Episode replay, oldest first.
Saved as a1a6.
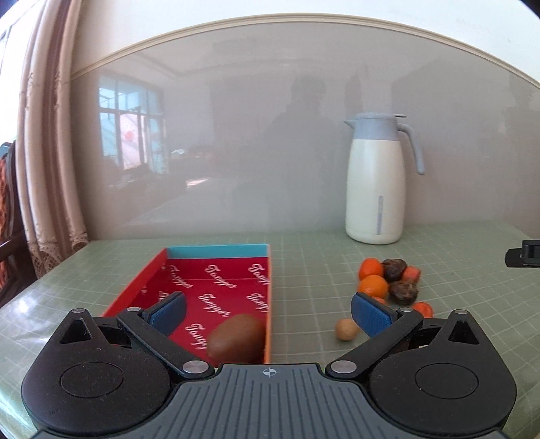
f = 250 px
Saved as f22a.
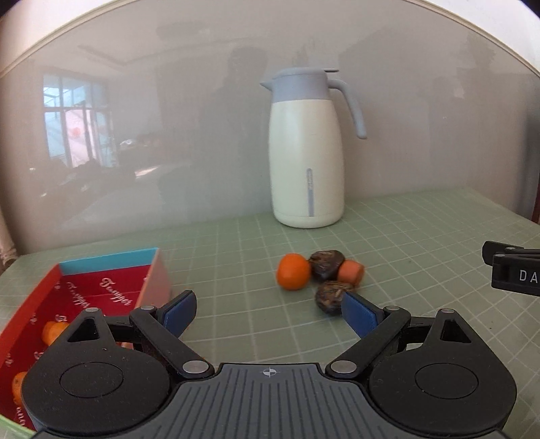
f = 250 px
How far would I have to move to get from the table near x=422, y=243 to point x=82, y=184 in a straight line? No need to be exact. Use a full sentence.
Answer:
In the real scene, the table near x=422, y=243 and point x=82, y=184 are separated by 26 inches, point to point.
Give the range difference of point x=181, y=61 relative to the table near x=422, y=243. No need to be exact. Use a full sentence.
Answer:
Depth-wise, point x=181, y=61 exceeds the table near x=422, y=243 by 2 inches.
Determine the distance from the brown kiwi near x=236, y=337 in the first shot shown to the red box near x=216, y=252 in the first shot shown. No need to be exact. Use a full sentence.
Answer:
The brown kiwi near x=236, y=337 in the first shot shown and the red box near x=216, y=252 in the first shot shown are 7 inches apart.
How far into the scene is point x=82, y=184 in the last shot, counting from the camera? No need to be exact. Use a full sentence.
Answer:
Point x=82, y=184 in the last shot has a depth from the camera of 17 inches.
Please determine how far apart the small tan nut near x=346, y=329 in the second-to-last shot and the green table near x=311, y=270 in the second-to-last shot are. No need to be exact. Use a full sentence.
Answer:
The actual distance between the small tan nut near x=346, y=329 in the second-to-last shot and the green table near x=311, y=270 in the second-to-last shot is close to 7 inches.
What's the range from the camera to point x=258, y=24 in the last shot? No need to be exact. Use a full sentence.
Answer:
Point x=258, y=24 in the last shot lies at roughly 15 inches from the camera.
